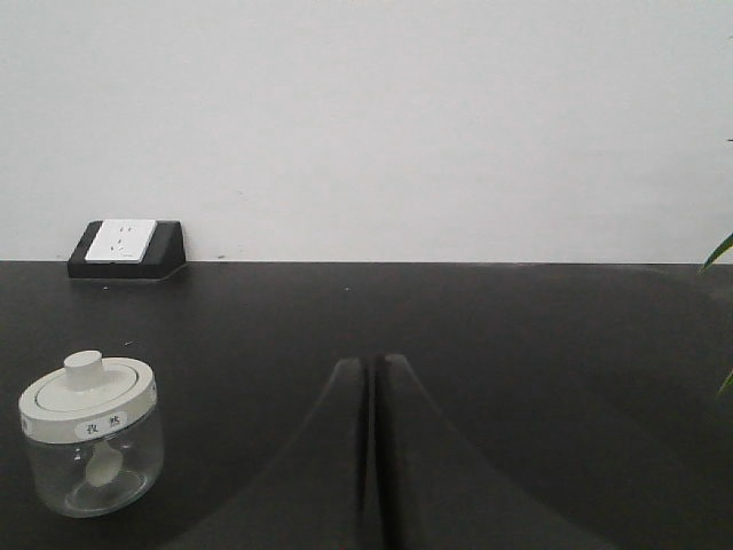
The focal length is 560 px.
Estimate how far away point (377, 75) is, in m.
0.813
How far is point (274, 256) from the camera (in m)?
0.919
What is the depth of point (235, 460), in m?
0.434
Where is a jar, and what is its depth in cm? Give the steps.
Pixel: (91, 448)
Edge pixels: (82, 352), (102, 515)
Size in the image = √((102 − 82)² + (515 − 352)²) = 164 px
Physical size ≈ 10.6 cm
Depth = focal length × physical size / size in the image = 560 × 10.6 / 164 = 36.2 cm
